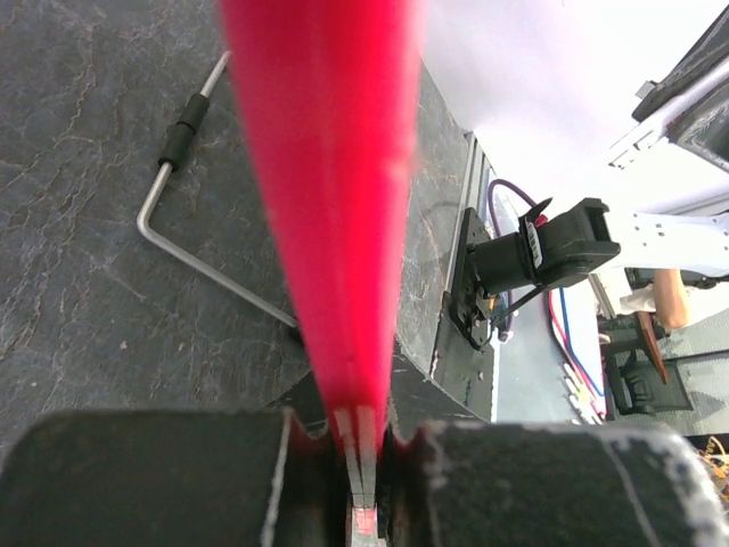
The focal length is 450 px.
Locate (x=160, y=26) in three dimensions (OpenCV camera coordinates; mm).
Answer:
(-120, -140, 250)

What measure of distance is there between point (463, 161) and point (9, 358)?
0.60 meters

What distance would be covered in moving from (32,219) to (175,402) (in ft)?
0.30

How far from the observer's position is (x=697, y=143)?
7.32 inches

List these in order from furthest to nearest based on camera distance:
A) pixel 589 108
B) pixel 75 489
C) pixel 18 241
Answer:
pixel 589 108 → pixel 18 241 → pixel 75 489

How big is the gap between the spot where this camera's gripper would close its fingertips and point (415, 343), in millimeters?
242

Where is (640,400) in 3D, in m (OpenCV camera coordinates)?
(2.279, 1.067, 3.746)

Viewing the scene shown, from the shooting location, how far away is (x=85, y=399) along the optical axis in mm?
167

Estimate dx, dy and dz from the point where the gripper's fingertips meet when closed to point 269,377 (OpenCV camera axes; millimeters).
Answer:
(-53, 37, 93)

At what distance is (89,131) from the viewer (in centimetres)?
19.8

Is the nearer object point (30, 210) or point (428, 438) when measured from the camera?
point (428, 438)

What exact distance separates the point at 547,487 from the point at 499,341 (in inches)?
21.45

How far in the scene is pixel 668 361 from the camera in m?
3.85

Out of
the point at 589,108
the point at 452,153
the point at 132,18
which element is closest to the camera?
the point at 132,18

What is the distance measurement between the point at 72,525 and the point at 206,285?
207 millimetres

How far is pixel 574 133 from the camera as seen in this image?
0.70 meters

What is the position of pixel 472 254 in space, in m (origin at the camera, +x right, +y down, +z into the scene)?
(0.115, -0.023, 0.513)

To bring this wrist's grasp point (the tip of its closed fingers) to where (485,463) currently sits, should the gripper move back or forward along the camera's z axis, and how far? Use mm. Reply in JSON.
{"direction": "back", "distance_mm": 115}

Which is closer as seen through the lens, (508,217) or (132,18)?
(132,18)

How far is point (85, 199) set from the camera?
188mm

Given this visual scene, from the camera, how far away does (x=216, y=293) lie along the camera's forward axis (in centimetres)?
23.0

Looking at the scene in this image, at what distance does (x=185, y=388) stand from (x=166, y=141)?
0.12m

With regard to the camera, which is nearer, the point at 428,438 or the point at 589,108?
the point at 428,438

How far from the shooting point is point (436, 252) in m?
0.48

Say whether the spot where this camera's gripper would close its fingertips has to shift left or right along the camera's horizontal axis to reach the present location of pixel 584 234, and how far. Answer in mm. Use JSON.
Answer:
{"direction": "right", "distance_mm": 211}

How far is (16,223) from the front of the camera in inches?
6.50

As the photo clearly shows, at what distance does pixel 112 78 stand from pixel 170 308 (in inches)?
4.59
